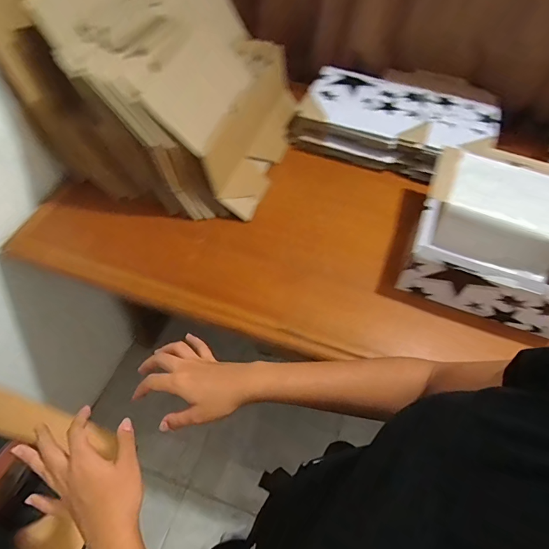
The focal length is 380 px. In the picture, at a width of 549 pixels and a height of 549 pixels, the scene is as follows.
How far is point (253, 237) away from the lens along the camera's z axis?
76.2 centimetres

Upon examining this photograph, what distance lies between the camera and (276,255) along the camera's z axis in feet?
2.475

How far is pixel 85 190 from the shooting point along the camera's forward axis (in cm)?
80.4

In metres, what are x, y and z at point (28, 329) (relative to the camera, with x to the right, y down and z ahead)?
(-0.739, 0.166, 1.153)

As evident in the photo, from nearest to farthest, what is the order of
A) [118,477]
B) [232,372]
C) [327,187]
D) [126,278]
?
[118,477], [232,372], [126,278], [327,187]

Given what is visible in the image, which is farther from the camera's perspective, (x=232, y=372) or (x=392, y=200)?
(x=392, y=200)

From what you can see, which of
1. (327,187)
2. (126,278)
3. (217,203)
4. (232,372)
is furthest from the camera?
(327,187)

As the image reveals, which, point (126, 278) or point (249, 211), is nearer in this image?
point (126, 278)

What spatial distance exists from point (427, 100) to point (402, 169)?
0.617 feet

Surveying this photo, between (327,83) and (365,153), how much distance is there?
0.703ft

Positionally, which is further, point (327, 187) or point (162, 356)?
point (327, 187)

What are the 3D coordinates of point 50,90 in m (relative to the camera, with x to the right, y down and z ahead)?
(-0.392, -0.323, 0.670)

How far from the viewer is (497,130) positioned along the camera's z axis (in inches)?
34.85

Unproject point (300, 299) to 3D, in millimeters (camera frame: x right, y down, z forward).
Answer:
(48, 46, 706)

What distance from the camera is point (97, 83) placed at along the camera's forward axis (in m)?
0.601

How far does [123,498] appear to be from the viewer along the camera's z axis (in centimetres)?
35.0

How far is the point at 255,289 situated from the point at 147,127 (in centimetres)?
33.4

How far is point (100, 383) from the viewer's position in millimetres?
1234

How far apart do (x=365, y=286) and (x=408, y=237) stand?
156mm

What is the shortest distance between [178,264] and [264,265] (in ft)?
0.534

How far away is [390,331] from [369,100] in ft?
1.851

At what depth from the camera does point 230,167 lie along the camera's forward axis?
77.0 centimetres

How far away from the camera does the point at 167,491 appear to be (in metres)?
1.146
